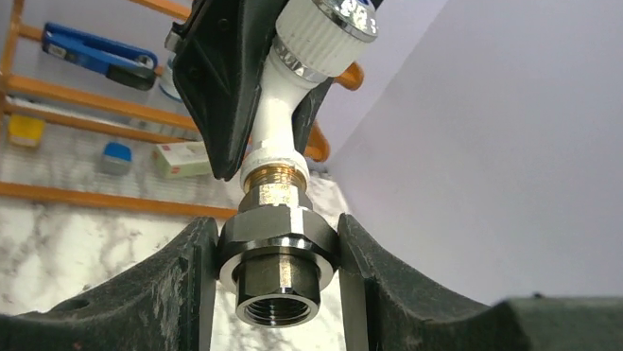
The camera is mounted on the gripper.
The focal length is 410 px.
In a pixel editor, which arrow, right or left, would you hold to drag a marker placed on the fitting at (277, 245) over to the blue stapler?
left
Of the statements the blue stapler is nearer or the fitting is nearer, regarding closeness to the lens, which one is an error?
the blue stapler is nearer
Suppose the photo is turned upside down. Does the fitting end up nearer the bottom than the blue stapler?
no
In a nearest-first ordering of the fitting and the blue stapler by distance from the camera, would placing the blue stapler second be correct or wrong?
correct
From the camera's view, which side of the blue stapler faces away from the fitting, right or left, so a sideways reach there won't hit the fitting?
left
